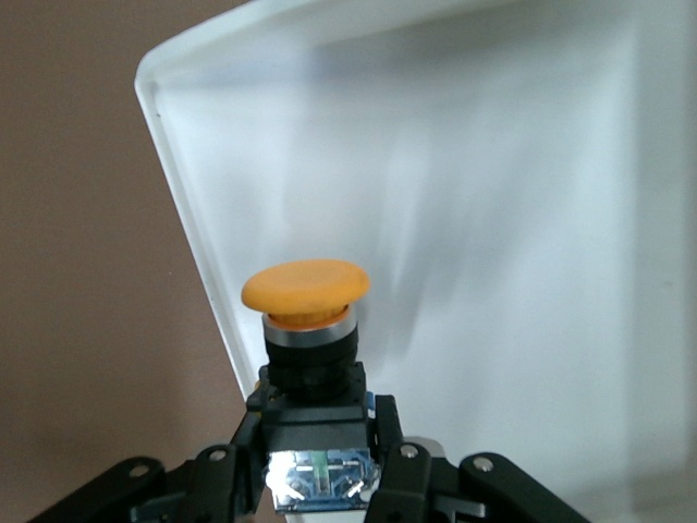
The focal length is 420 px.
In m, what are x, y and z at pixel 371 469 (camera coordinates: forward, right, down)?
(0.135, 0.007, 0.066)

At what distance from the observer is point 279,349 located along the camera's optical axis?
5.22 inches

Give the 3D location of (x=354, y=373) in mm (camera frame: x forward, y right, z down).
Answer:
(147, 1, 38)

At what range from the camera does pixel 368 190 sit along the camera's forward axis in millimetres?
249

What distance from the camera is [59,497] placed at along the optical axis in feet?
1.06

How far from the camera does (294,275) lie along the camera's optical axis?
14.9 centimetres

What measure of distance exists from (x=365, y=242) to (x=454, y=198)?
59 millimetres

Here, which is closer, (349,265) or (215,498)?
(215,498)

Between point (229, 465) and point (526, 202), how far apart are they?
212mm

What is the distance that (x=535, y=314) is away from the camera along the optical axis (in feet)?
0.88

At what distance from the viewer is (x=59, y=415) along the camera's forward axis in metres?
0.30

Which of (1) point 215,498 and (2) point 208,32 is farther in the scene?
(2) point 208,32

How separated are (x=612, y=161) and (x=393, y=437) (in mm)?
209

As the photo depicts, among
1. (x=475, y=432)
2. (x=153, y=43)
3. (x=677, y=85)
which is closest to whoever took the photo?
(x=677, y=85)

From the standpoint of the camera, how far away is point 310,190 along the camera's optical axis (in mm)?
255

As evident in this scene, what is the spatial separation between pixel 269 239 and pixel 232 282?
0.04m

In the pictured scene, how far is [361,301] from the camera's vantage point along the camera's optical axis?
270 mm
